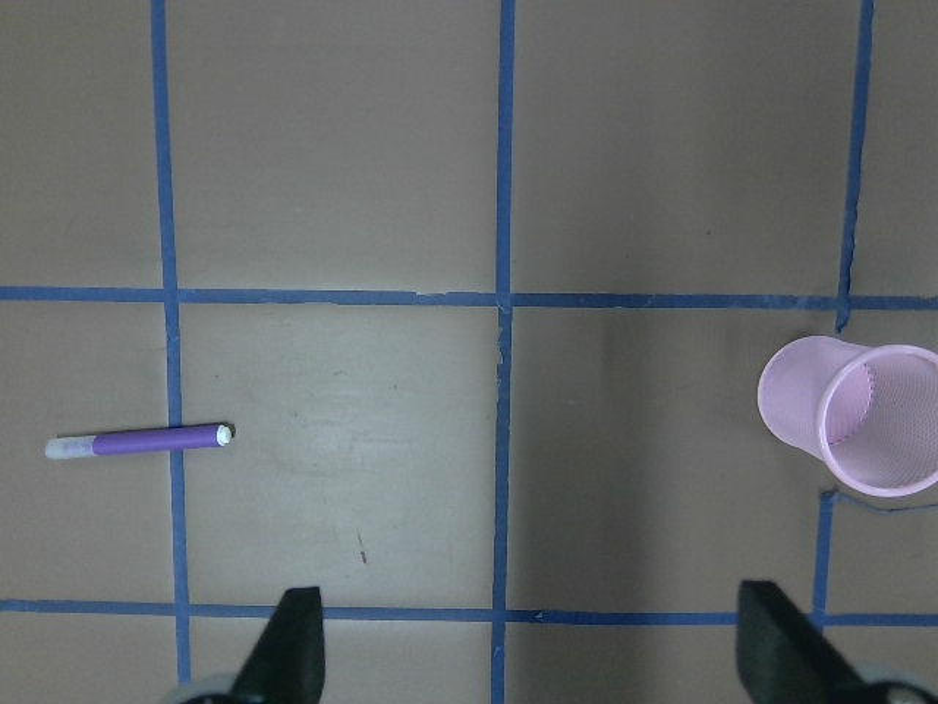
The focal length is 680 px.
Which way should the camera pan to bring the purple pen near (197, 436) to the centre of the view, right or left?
Left

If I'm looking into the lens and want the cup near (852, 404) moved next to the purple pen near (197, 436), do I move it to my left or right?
Right

